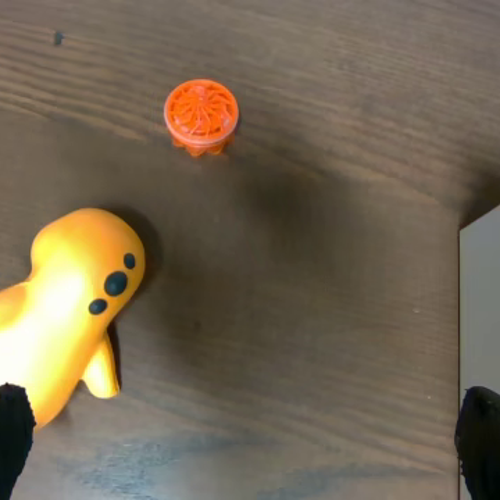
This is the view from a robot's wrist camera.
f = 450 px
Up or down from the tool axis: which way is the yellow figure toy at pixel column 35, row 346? down
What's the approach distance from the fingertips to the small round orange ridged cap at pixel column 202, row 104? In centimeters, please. 25.6 centimeters
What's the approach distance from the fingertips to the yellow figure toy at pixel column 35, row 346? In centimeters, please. 10.9 centimeters
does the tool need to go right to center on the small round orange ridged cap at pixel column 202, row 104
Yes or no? no
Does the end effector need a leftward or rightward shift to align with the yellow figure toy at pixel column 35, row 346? left
